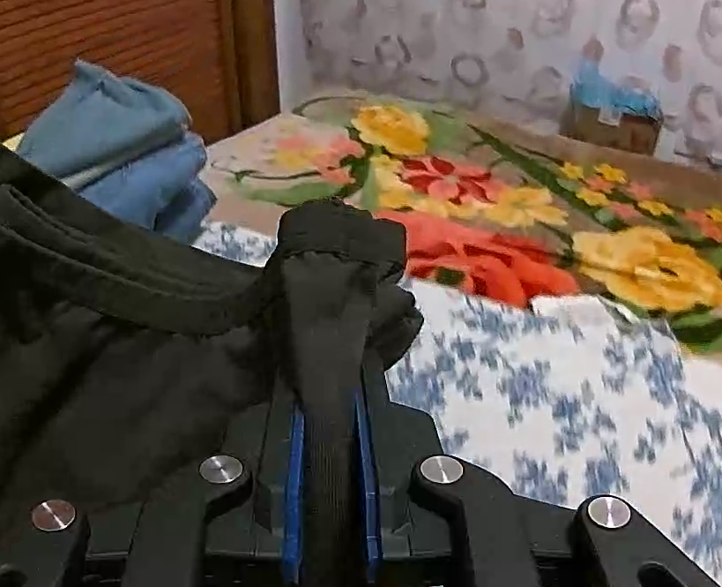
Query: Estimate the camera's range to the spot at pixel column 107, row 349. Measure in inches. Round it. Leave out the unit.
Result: 6
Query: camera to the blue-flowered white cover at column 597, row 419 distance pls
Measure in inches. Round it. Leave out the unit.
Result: 14
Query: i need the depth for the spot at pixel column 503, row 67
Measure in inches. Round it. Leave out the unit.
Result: 74
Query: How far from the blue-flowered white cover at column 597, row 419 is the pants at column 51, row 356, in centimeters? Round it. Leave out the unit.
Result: 33
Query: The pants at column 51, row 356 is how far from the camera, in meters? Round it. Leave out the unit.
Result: 0.15
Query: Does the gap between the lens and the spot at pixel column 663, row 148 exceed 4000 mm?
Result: No
